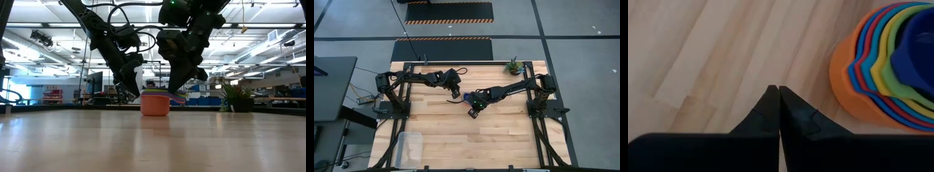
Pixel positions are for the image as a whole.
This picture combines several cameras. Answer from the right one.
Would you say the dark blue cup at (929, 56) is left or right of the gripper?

Right.

